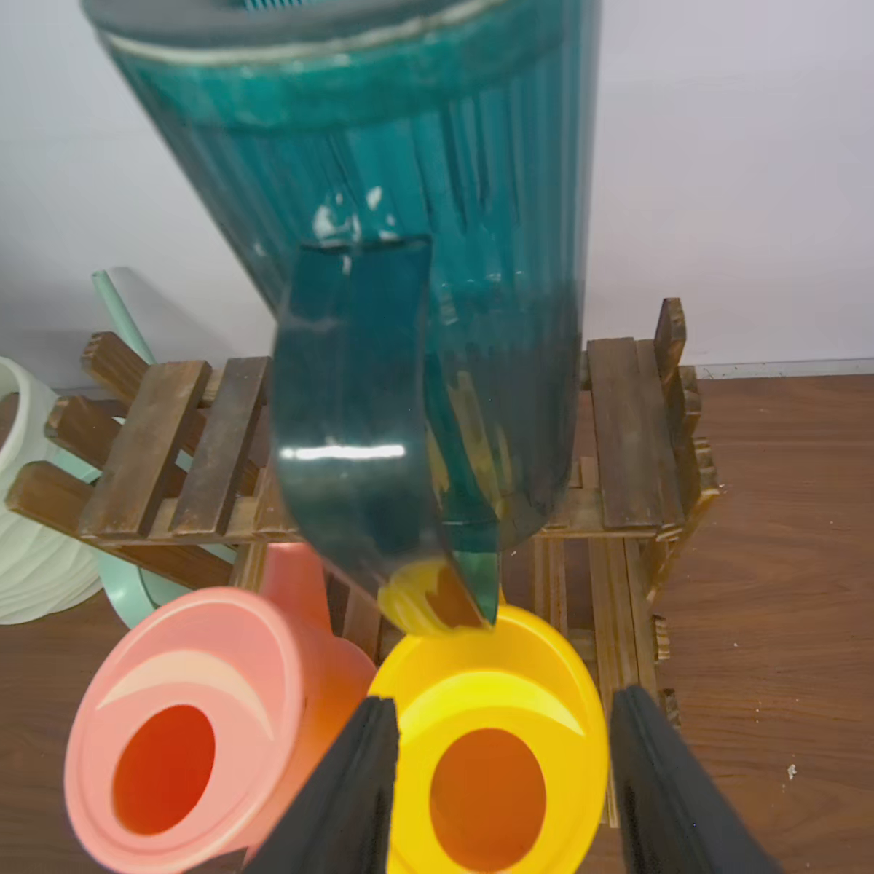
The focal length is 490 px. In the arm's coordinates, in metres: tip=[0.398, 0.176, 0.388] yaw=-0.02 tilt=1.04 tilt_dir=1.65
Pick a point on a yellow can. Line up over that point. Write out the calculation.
Yellow can: pixel (501, 723)
Spot straight below the gripper: (537, 745)
Gap right in the image ≈ -0.013 m
Gap up in the image ≈ 0.007 m
Image right, in the arm's axes = (cos(yaw), sin(yaw)) = (cos(-0.02), sin(-0.02)) = (1.000, -0.020)
Image up, in the arm's axes = (-sin(yaw), cos(yaw)) = (0.020, 1.000)
Move = gap right * image right + gap up * image up = -0.013 * (1.000, -0.020) + 0.007 * (0.020, 1.000) = (-0.013, 0.007) m
Target = tip + move = (0.398, 0.176) + (-0.013, 0.007) = (0.385, 0.183) m
Length of the move = sqrt((-0.013)^2 + 0.007^2) = 0.015 m
Lined up before moving (within 0.02 m)? 0.015 < 0.02, so yes
